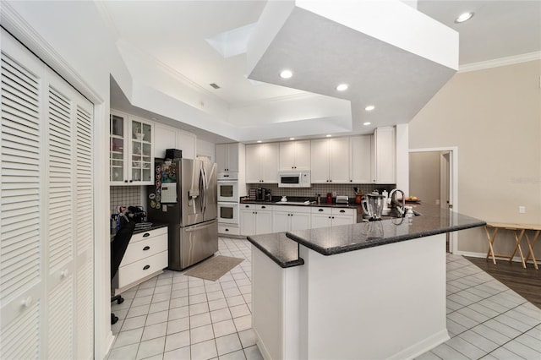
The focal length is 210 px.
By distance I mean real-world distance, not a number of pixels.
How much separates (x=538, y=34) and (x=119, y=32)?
5.63 metres

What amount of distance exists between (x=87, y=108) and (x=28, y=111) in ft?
2.15

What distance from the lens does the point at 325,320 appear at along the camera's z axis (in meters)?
1.34

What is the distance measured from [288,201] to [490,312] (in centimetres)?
361

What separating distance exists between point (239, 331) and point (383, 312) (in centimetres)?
124

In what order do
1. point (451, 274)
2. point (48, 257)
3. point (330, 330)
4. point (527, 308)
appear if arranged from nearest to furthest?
1. point (48, 257)
2. point (330, 330)
3. point (527, 308)
4. point (451, 274)

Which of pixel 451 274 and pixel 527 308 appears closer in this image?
pixel 527 308

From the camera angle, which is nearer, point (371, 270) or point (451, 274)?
point (371, 270)

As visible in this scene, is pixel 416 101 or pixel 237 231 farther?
pixel 237 231

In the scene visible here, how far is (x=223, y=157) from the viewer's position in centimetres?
523

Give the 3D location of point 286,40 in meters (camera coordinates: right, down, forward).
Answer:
(0.10, -0.88, 1.35)

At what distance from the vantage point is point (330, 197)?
4.73 meters

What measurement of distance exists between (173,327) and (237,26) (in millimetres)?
3341

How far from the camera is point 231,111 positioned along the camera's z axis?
546 centimetres

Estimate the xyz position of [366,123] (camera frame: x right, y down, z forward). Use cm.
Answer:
(163, -96, 364)

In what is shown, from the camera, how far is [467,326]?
1991 mm

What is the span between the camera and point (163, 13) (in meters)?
2.36

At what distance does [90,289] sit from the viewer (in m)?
1.55

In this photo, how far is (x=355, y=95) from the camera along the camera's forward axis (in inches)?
91.7

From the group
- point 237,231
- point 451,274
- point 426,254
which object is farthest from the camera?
point 237,231

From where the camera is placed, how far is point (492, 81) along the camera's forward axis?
12.0ft

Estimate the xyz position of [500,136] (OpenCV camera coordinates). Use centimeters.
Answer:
(390, -74, 362)

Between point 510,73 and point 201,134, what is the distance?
5507 mm
